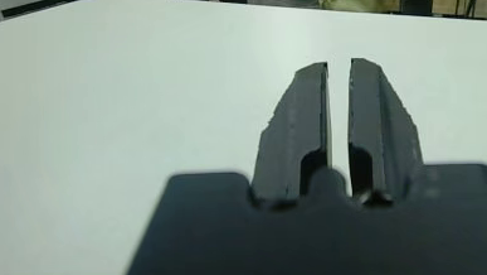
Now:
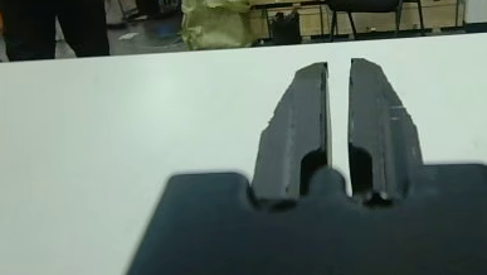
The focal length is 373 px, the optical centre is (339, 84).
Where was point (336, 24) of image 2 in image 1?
[474, 5]
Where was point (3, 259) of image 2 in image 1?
[110, 171]
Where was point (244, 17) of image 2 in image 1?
out of view
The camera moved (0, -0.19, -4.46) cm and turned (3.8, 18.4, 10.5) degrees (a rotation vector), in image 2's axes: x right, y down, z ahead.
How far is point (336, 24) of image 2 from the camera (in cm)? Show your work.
Match in image 1: (474, 5)
Lens distortion: small
Corrected for the turn = (474, 5) rotated by (-3.8, -18.4, -10.5) degrees = (335, 23)
Shift in x = 335 - 336 = -1 px, too small to triangulate
Depth by eye: about 282.7 cm
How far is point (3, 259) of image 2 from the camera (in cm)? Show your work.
Match in image 1: (110, 171)
Lens distortion: too large to triangulate
Depth by eye: about 24.8 cm
